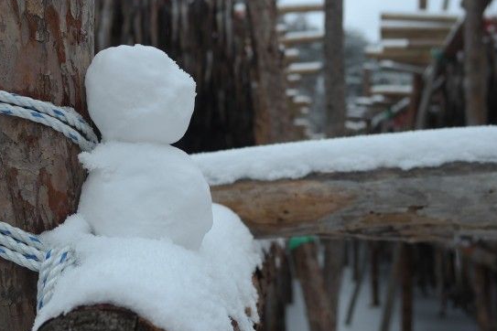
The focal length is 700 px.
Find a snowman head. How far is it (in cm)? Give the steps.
Position in the image: (139, 95)
Endpoints: (87, 70), (190, 119)
Size in pixels = √((190 - 87)² + (119 - 70)²) = 114 px
Physical size ≈ 9.4 cm
Distance = focal length · physical size / size in pixels = 700 · 9.4 / 114 = 57.7 cm
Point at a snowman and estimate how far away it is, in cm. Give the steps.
Position in the image: (142, 151)
Endpoints: (127, 47), (156, 239)
Size in pixels = √((156 - 127)² + (239 - 47)²) = 194 px
Physical size ≈ 15.8 cm
Distance = focal length · physical size / size in pixels = 700 · 15.8 / 194 = 57.0 cm
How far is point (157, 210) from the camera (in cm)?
54.5
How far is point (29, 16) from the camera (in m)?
0.56
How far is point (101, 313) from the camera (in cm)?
46.1
